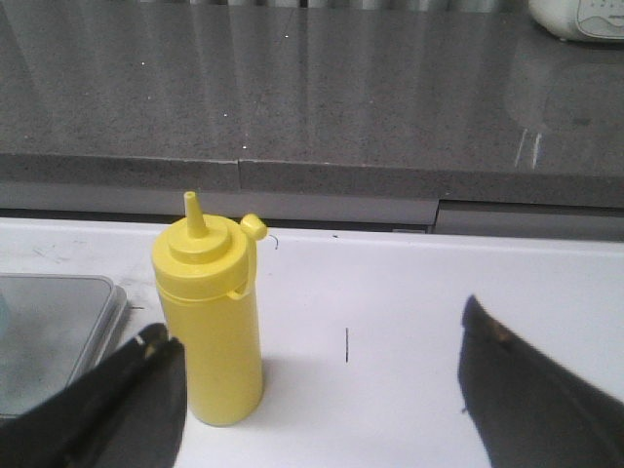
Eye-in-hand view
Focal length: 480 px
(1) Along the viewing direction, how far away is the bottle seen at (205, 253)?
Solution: Roughly 28.1 cm.
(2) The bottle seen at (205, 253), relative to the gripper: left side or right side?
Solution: Left, judging by the image.
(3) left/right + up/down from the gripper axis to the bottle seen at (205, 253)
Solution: You'd move 6.5 cm to the left and 4.5 cm down.
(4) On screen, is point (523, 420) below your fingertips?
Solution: Yes.
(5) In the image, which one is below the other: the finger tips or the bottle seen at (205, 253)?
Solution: The finger tips appear below the bottle seen at (205, 253) in the image.
